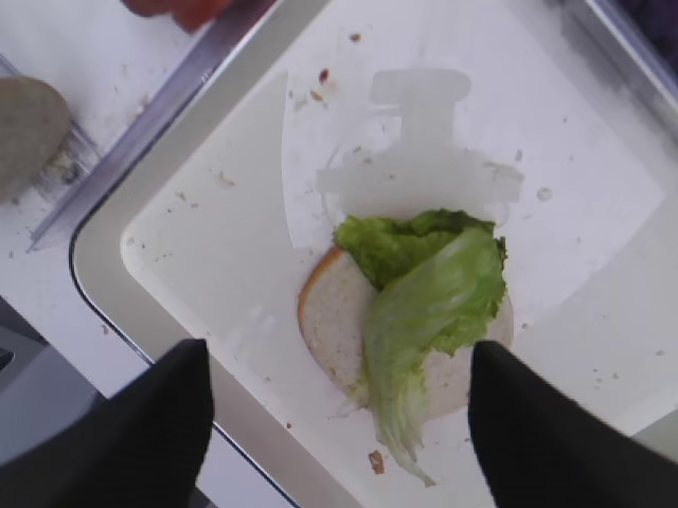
Find: distance between gripper tips and the lettuce seen at <434, 297>. Reply in plain English.
Measured at the fingertips, my distance to the lettuce seen at <434, 297> is 8.0 centimetres.
